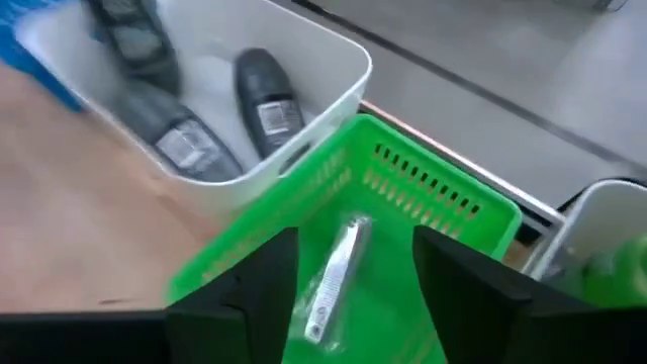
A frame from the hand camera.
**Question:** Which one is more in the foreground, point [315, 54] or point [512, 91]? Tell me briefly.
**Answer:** Point [315, 54] is closest.

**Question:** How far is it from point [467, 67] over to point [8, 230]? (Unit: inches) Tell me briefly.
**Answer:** Looks like 75.2 in.

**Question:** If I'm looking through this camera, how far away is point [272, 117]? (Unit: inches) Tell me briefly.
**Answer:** It's roughly 9.2 in from the lens.

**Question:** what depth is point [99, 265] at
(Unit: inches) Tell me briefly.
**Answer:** It's 8.1 in away.

